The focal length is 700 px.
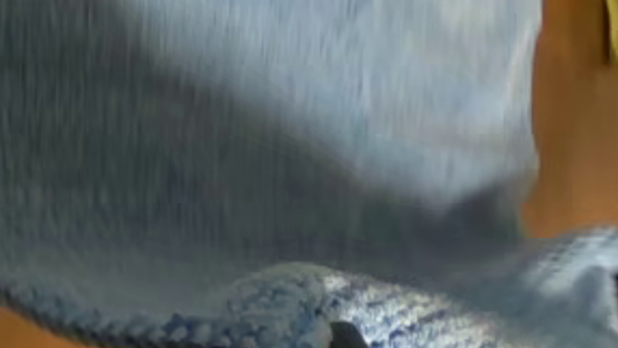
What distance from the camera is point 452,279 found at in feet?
0.87

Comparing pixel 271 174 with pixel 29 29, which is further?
pixel 271 174

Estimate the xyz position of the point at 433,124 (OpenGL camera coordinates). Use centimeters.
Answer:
(4.8, 2.0, -27.2)

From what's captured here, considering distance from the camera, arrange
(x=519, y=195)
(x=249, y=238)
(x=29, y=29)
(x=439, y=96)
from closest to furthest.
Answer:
(x=29, y=29) < (x=249, y=238) < (x=439, y=96) < (x=519, y=195)

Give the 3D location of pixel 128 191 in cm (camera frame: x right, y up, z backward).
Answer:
(-4.1, -0.4, -16.0)

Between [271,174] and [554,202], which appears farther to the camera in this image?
[554,202]

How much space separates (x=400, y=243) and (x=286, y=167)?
7.6 cm

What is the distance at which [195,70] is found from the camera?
172mm

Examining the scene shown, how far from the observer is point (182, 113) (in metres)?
0.17

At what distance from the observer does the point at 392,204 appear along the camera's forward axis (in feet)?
0.83

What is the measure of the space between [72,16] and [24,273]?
5.3 centimetres

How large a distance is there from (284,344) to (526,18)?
0.29 m

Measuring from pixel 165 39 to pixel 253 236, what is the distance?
0.196 ft

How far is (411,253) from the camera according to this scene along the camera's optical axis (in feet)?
0.88

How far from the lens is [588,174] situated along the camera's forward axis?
1.514 feet

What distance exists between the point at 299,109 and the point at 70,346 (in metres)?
0.09

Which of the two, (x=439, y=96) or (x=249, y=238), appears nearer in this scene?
(x=249, y=238)

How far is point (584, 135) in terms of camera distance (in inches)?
17.54

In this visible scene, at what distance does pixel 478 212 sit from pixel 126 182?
19.6cm

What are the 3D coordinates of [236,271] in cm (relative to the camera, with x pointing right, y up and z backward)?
(-1.8, -2.3, -17.4)

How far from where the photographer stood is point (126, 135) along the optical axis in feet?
0.52

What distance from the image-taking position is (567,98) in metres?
0.41

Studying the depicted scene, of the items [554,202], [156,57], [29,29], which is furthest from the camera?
[554,202]
